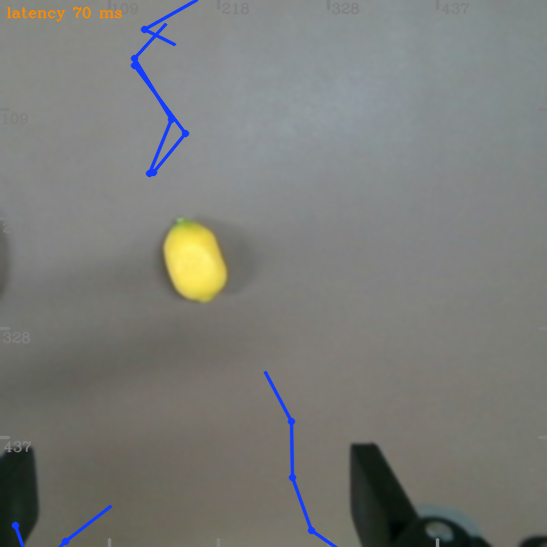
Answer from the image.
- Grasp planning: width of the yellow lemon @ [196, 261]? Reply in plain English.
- The yellow lemon @ [196, 261] has a width of 0.061 m.
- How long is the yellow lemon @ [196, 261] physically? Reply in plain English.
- The estimate for the length of the yellow lemon @ [196, 261] is 0.092 m.
